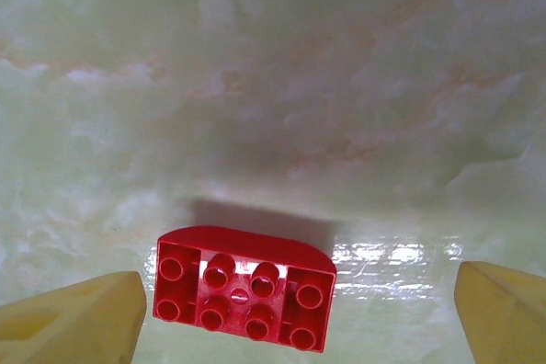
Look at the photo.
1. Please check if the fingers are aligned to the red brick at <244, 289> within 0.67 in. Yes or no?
No.
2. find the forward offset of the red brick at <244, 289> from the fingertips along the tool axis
2.4 cm forward.
